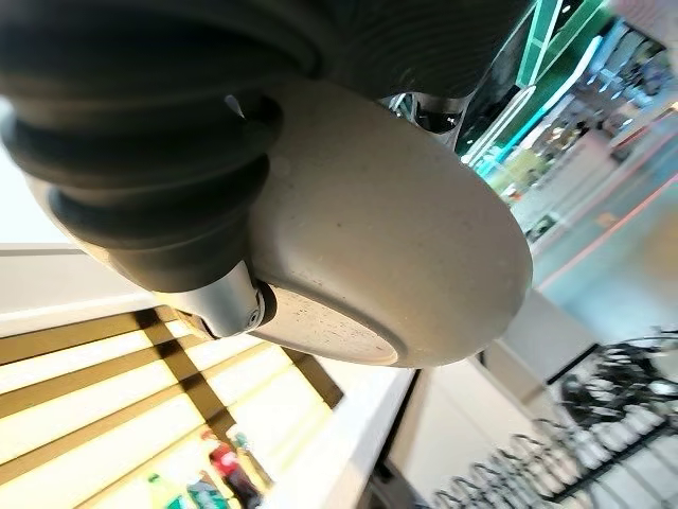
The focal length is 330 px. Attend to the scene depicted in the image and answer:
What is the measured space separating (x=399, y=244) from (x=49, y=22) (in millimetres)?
82

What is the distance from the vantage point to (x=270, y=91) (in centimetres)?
7.8

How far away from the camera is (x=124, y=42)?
4.7 cm

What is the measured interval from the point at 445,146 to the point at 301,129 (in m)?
0.04

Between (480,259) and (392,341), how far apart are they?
0.04m

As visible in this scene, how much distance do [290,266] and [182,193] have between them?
0.04m

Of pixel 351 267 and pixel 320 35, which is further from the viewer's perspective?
pixel 351 267

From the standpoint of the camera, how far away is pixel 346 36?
0.217 feet

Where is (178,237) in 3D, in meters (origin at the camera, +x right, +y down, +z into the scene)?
(-0.031, -0.007, 0.073)

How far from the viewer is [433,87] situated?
85 mm

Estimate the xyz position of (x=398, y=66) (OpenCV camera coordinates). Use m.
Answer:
(0.017, -0.047, 0.077)

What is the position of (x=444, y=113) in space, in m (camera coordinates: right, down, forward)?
(0.041, -0.052, 0.112)

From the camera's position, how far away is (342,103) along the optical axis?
80 mm

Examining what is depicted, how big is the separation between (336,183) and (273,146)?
0.02 metres

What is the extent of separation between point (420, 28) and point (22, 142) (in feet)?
0.26

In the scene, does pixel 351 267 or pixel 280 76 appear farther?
pixel 351 267

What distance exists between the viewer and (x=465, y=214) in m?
0.09

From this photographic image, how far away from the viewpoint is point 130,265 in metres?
0.08

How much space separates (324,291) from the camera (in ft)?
0.33

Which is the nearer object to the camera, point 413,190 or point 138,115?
point 138,115

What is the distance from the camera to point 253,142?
6.9 centimetres
